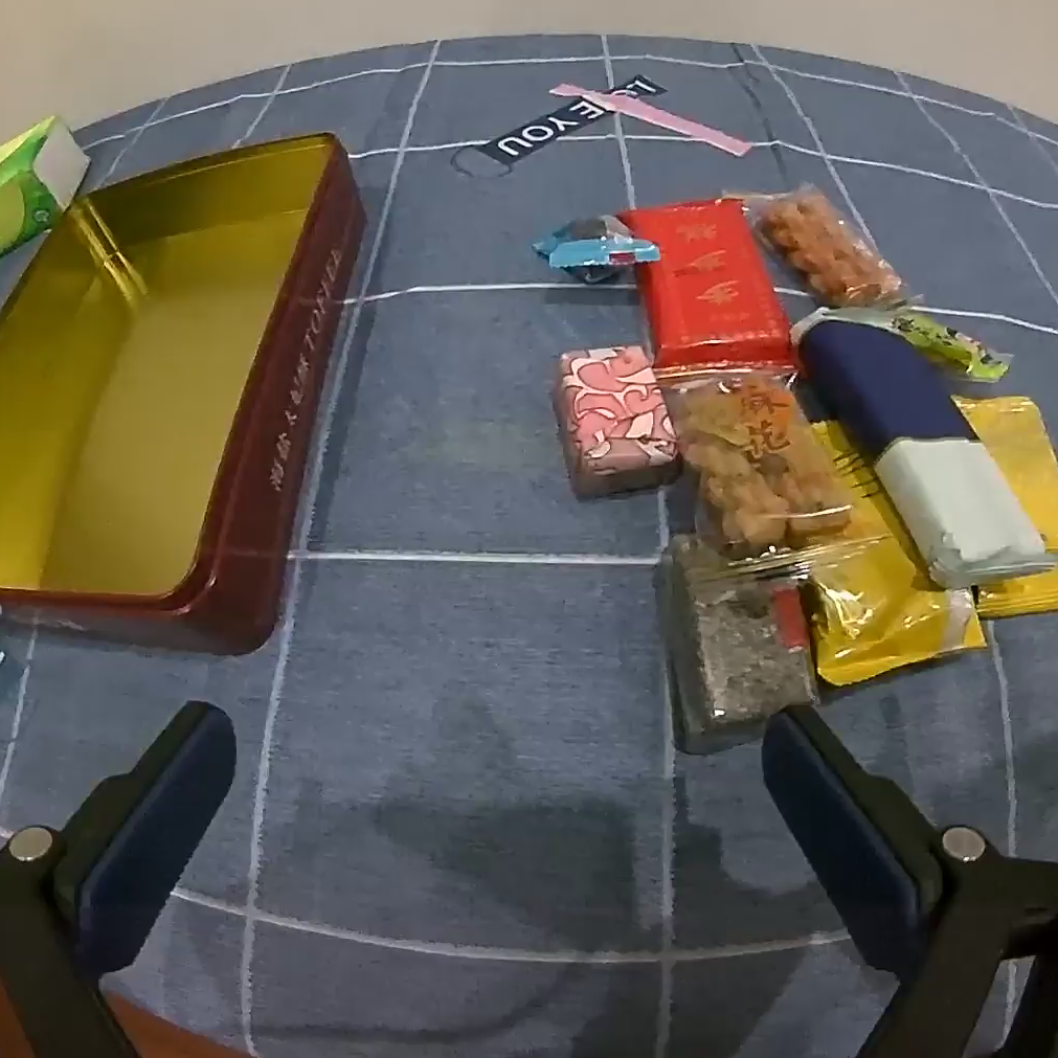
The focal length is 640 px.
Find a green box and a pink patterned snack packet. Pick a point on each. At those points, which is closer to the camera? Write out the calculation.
Green box: pixel (23, 185), depth ≈ 31.7 cm
Pink patterned snack packet: pixel (610, 408), depth ≈ 20.3 cm
Depths: 20.3 < 31.7
Answer: pink patterned snack packet
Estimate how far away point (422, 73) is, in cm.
37.2
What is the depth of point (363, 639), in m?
0.20
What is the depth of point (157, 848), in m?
0.07
